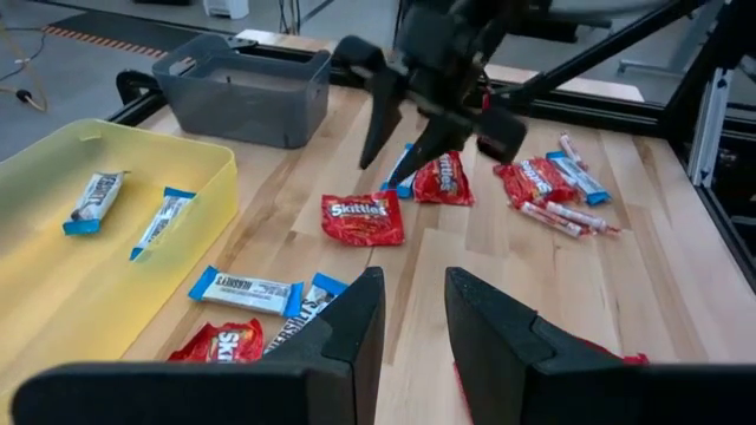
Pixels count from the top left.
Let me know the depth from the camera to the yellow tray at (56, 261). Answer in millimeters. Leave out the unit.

342

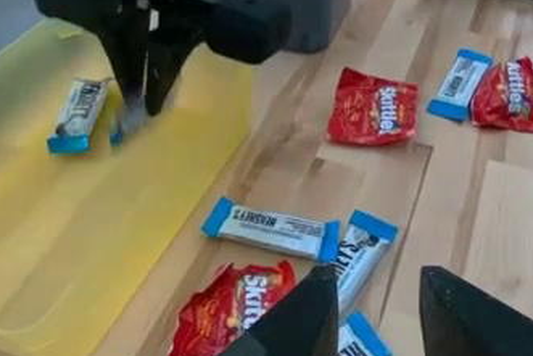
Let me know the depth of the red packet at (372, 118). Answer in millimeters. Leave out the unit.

441

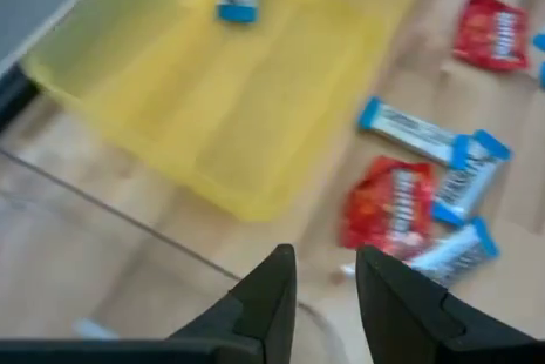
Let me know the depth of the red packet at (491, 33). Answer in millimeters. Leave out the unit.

367

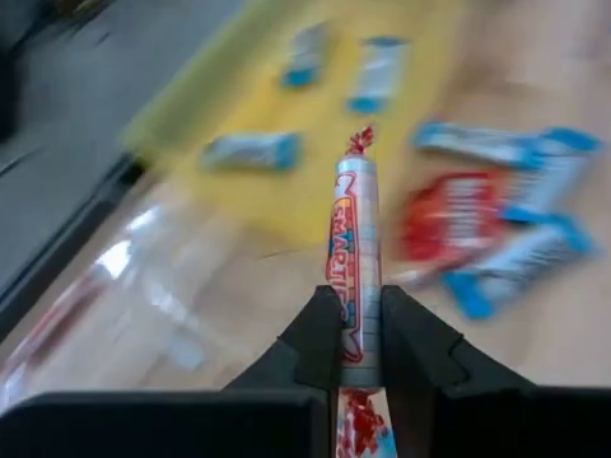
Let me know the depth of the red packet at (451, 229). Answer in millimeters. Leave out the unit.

292

